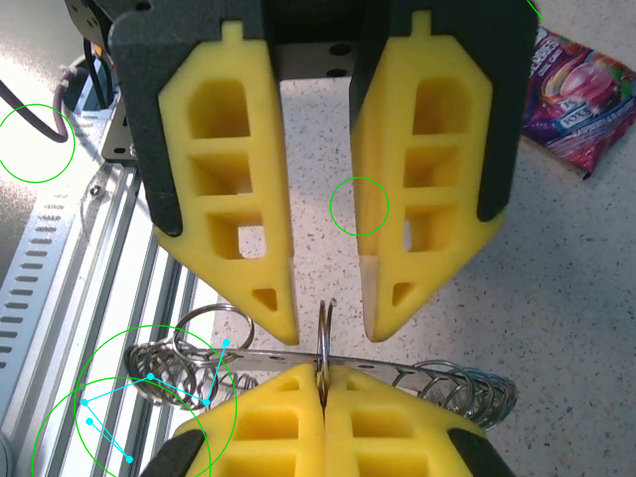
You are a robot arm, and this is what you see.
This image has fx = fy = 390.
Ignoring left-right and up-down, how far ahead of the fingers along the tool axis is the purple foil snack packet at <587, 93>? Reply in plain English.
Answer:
The purple foil snack packet at <587, 93>: 283 millimeters.
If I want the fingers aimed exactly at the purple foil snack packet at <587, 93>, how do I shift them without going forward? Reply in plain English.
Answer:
Shift 226 millimeters right and 41 millimeters up.
